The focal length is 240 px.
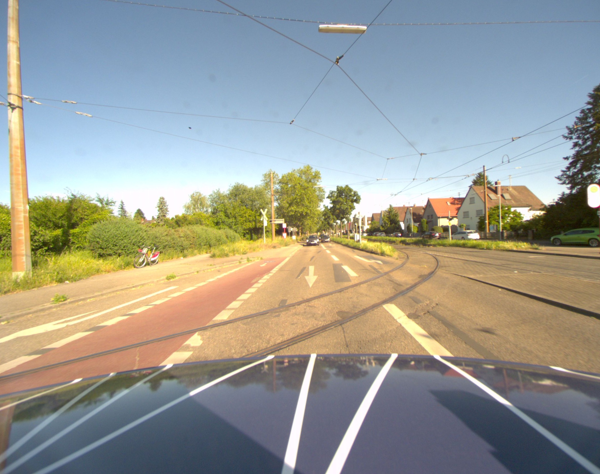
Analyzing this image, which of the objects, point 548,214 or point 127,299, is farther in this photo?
point 548,214

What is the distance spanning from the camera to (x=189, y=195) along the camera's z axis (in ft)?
172

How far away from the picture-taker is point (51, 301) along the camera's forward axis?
7.00 metres

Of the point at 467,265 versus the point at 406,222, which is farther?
the point at 406,222

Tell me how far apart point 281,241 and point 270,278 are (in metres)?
19.8

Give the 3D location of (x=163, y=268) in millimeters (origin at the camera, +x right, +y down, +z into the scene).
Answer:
(-6843, 1605, 12625)

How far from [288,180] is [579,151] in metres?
59.8

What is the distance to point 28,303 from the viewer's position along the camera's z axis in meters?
6.85

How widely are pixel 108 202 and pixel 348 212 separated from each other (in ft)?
90.4

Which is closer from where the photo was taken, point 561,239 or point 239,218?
point 561,239

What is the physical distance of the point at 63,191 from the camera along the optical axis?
17.0 meters

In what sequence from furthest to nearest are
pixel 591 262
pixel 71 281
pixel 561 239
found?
pixel 561 239 > pixel 591 262 > pixel 71 281

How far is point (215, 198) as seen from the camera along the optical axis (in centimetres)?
3875

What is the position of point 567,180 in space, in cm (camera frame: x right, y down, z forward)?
(5301, -1122, 4396)

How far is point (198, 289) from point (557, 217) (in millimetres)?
31886

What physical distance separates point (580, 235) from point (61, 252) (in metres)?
35.0

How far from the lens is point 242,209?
37028 millimetres

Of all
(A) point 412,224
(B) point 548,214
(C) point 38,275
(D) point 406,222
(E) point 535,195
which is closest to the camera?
(C) point 38,275

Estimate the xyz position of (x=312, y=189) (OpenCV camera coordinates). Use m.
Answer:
(3.07, -10.58, 53.20)

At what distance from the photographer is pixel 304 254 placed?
20.2 metres

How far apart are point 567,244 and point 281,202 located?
44.2 metres

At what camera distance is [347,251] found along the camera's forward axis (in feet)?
73.6

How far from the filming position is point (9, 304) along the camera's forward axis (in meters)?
6.66
